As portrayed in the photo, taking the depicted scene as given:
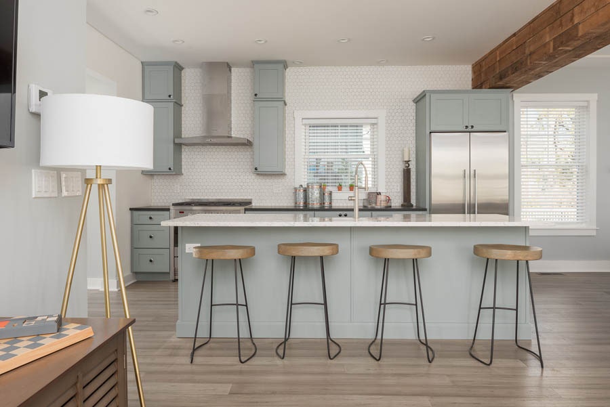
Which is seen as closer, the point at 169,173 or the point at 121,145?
the point at 121,145

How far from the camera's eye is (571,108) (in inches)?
243

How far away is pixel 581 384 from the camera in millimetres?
2549

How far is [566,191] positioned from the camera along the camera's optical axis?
20.4 feet

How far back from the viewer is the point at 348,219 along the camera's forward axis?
3340 mm

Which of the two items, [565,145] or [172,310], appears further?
[565,145]

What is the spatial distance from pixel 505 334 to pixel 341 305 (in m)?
1.33

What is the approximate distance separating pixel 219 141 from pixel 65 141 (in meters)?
4.05

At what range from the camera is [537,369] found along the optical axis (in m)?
2.78

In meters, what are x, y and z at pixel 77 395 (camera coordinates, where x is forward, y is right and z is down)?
(1.20, -0.65, 0.55)

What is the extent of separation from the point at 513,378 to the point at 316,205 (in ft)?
11.0

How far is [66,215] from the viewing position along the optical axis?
6.63 ft

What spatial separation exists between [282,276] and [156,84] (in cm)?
374

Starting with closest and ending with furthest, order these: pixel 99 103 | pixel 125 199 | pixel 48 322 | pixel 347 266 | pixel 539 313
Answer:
pixel 48 322, pixel 99 103, pixel 347 266, pixel 539 313, pixel 125 199

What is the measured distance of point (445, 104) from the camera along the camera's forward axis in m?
5.37

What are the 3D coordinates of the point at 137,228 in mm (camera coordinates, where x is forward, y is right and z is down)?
(5445, -2183, 326)

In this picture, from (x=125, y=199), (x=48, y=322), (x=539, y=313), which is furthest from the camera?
(x=125, y=199)

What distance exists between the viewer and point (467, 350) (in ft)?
10.2

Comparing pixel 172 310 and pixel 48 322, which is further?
pixel 172 310

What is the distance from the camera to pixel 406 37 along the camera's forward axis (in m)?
4.88

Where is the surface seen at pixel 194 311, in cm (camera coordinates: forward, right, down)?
(339, -89, 87)

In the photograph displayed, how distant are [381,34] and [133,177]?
11.8ft

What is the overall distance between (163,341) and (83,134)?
216cm
